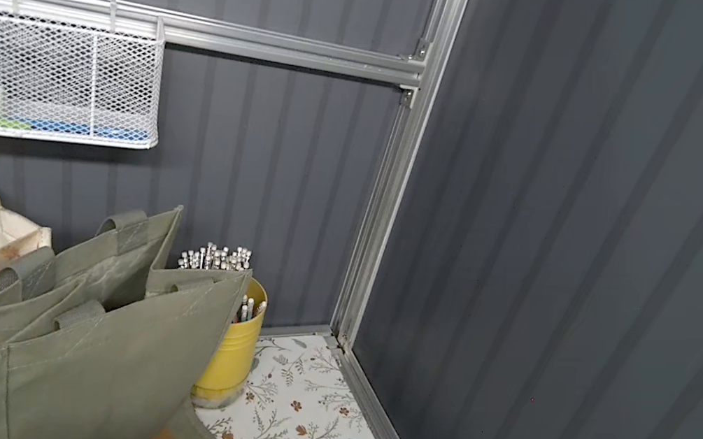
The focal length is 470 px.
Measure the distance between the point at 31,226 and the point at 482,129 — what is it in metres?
0.571

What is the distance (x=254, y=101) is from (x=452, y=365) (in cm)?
43.9

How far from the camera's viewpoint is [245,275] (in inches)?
19.62

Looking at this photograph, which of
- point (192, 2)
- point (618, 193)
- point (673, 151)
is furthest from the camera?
point (192, 2)

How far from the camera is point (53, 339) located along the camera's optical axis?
0.343 meters

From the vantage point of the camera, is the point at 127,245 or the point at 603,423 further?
the point at 603,423

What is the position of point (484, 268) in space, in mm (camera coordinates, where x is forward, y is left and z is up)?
(636, -165, -59)

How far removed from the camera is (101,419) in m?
0.422

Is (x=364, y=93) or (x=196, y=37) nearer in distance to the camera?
(x=196, y=37)

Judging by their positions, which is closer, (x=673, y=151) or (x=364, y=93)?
(x=673, y=151)

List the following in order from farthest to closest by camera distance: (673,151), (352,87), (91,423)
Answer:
(352,87), (673,151), (91,423)

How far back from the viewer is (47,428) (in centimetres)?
37.8

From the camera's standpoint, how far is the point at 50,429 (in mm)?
381

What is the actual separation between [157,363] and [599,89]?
0.511 m

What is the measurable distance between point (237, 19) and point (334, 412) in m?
0.541

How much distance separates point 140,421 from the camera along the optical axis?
474 mm

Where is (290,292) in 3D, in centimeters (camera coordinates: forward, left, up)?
(82.9, 11.4, -12.0)

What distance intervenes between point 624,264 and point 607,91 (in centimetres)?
15.8

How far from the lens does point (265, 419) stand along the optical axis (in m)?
0.671

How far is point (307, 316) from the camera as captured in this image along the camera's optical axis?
34.35 inches

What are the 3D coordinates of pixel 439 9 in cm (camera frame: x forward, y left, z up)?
(68.0, -11.8, 27.5)

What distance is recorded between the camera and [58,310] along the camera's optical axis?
1.223 ft

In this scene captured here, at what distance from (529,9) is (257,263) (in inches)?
19.89
